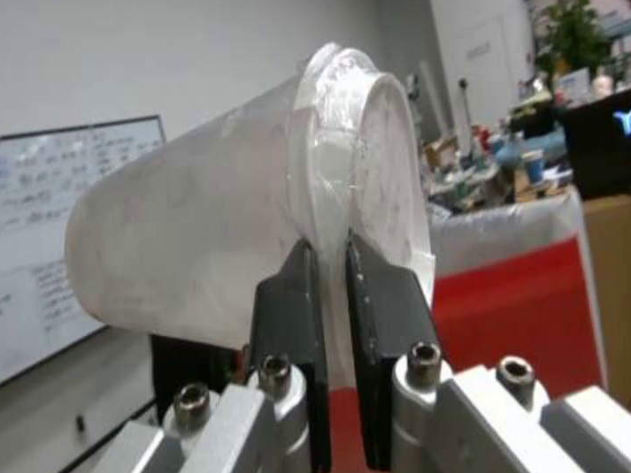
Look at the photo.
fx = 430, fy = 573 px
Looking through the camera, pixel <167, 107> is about 10.2 feet away.
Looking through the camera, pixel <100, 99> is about 8.8 feet away.
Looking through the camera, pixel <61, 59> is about 8.2 feet away.
